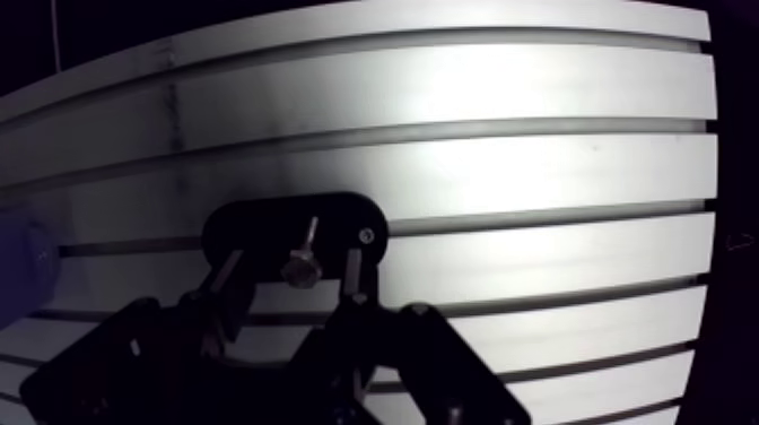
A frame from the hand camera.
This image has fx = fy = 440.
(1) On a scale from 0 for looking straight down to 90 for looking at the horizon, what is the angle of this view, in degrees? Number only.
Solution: 12
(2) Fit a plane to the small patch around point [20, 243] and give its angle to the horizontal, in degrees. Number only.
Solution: 87
